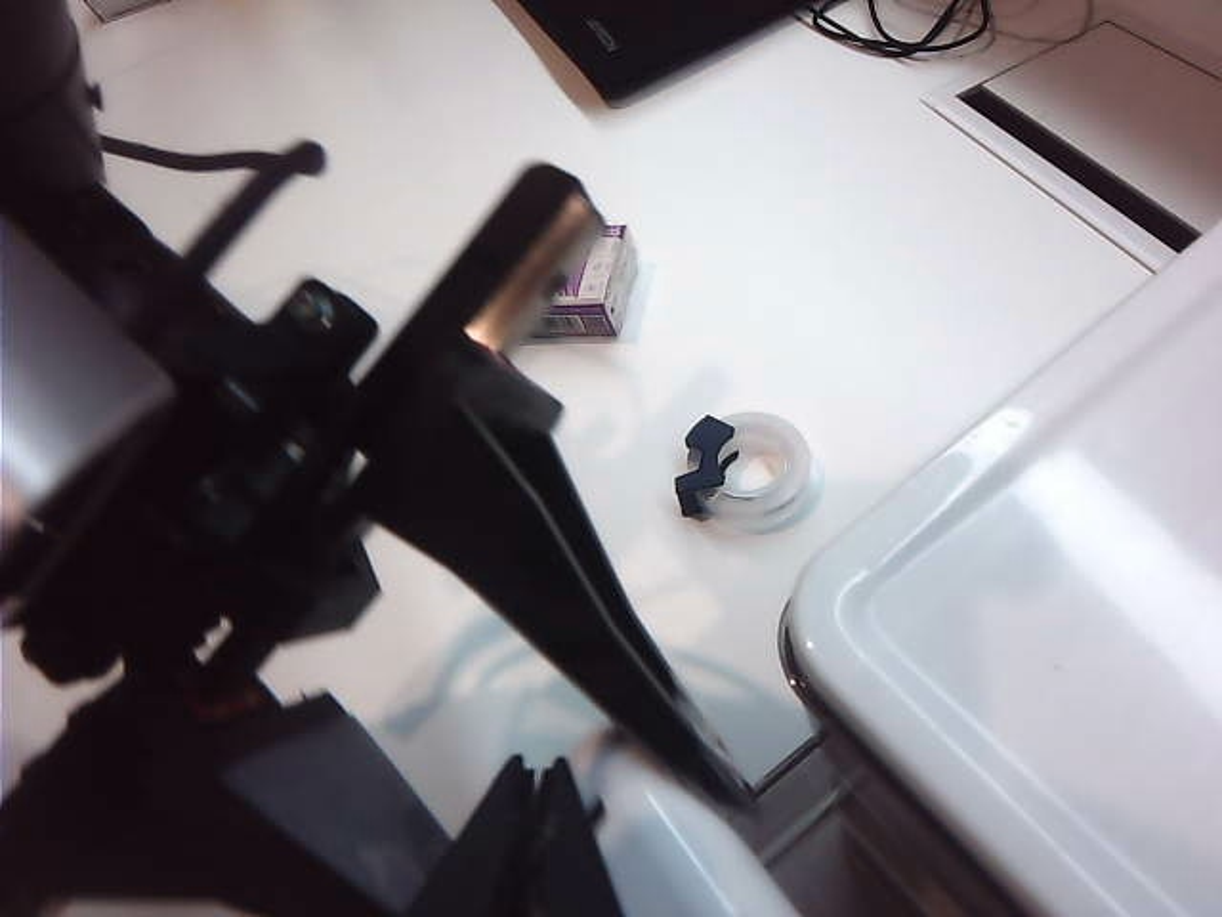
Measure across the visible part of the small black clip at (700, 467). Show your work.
Physical size: about 4.0 cm
Edge pixels: (680, 509), (724, 422)
Size in pixels = sqrt((724 - 680)^2 + (509 - 422)^2) = 97 px
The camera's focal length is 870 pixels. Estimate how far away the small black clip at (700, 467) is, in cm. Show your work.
Distance from the camera = focal length * physical size / size in pixels = 870 * 4.0 / 97 = 35.9 cm
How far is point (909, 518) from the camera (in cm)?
15.5
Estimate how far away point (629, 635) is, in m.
0.148
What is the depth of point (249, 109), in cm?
65.9
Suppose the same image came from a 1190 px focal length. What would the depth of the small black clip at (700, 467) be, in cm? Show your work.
Distance from the camera = focal length * physical size / size in pixels = 1190 * 4.0 / 97 = 49.1 cm
